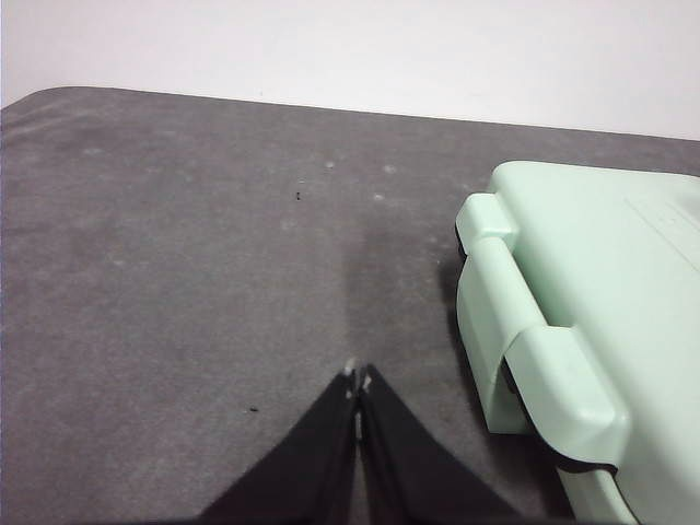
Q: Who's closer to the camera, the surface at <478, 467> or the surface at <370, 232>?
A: Of the surface at <478, 467> and the surface at <370, 232>, the camera is closer to the surface at <478, 467>.
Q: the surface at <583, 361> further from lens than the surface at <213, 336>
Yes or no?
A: no
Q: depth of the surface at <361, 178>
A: The depth of the surface at <361, 178> is 50 cm.
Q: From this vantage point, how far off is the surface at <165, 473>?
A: The depth of the surface at <165, 473> is 22 cm.
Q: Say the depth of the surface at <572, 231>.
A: As far as I can tell, the surface at <572, 231> is 26 cm from the camera.
